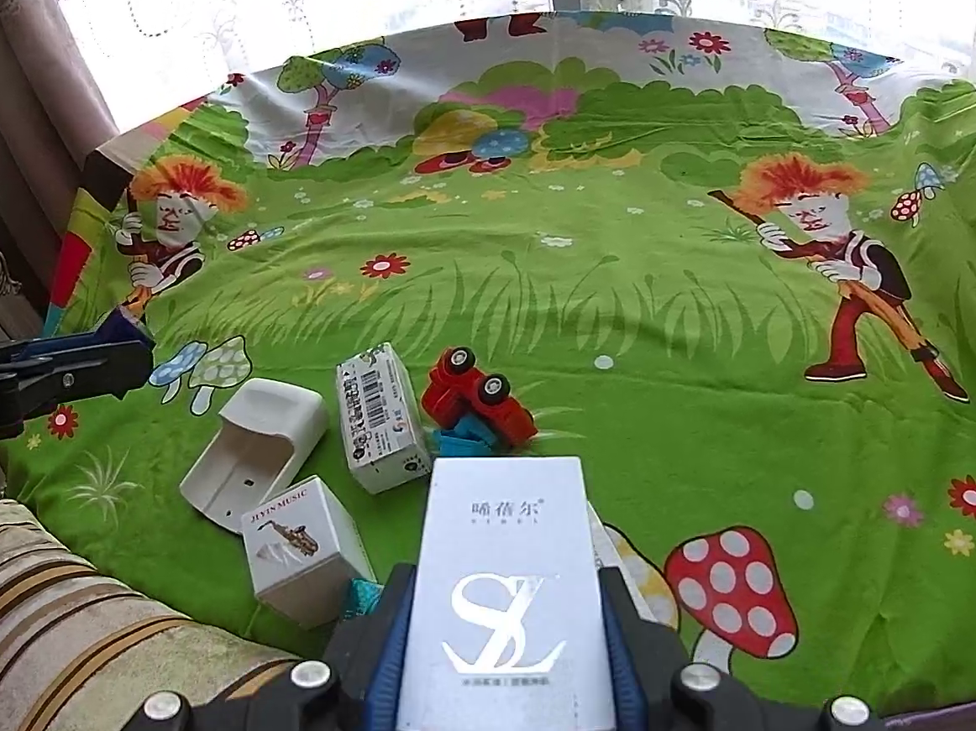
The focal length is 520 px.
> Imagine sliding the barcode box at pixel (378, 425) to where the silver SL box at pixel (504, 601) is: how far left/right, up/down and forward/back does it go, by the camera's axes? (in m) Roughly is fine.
right by 0.06 / down by 0.04 / back by 0.13
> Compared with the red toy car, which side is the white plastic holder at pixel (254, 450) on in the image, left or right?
left
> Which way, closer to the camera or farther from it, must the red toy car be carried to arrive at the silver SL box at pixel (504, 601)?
closer
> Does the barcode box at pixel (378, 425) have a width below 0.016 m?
No
